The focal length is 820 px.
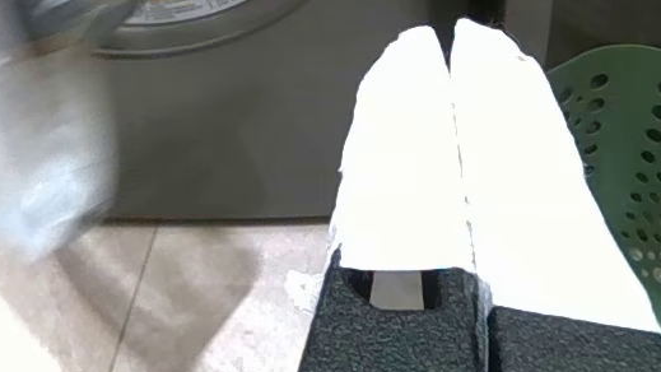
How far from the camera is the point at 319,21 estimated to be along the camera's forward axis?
32.13 inches

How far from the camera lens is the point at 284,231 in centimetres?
106.5

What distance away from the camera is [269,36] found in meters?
0.831

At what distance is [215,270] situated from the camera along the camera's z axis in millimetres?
1032

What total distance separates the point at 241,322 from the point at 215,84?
0.926 feet

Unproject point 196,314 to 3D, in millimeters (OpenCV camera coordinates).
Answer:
(-158, 145, 992)

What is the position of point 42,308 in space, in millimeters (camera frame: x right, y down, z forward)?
(-341, 140, 1010)

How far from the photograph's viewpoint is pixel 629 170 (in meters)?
0.877

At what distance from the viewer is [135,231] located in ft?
3.533

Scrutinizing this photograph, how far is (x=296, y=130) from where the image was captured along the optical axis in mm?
936

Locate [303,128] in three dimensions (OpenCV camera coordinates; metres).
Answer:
(-0.033, -0.068, 0.932)

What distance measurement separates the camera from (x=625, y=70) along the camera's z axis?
794 millimetres

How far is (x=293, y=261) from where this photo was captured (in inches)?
40.72

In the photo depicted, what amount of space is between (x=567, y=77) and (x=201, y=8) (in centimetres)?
37.0
